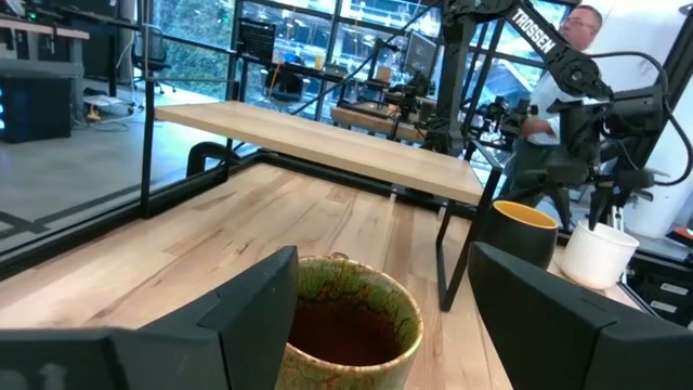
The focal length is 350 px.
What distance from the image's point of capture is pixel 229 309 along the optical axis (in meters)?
0.065

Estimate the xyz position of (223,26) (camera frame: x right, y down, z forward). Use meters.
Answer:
(-1.279, -1.737, 3.523)

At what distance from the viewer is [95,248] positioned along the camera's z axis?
37.9 centimetres

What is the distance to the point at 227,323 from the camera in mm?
61

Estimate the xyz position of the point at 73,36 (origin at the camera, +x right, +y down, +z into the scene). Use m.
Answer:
(-2.175, -1.272, 2.725)

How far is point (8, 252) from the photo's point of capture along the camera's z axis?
12.62 inches

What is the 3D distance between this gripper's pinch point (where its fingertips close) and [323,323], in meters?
0.165

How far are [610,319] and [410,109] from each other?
6.668 ft

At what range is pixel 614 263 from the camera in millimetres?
548

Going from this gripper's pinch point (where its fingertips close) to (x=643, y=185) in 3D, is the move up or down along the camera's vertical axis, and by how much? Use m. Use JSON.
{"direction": "up", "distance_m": 0.038}

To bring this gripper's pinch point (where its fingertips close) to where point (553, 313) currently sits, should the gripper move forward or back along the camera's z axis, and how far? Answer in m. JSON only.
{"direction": "back", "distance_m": 0.043}

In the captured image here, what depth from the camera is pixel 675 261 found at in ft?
2.332

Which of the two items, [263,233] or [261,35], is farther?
[261,35]

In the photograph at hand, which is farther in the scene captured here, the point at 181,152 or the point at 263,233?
the point at 181,152

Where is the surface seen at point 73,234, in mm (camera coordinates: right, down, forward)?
(-295, 39, 370)

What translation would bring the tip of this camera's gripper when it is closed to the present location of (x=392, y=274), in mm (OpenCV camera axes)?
(47, 83, 360)

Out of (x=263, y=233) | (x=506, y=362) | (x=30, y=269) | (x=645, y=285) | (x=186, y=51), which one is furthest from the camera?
(x=186, y=51)

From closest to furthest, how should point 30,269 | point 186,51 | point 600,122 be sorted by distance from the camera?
1. point 30,269
2. point 600,122
3. point 186,51

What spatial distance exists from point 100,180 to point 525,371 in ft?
9.169

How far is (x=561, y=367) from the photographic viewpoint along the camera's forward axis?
6.5 cm

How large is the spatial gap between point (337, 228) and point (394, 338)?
0.345 metres

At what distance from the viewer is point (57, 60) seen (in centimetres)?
280.1

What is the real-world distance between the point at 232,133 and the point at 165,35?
13.117ft

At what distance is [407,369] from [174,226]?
382 millimetres

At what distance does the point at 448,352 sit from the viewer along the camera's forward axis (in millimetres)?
354

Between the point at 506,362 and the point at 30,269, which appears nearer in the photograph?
the point at 506,362

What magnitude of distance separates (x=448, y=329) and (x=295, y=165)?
0.508 m
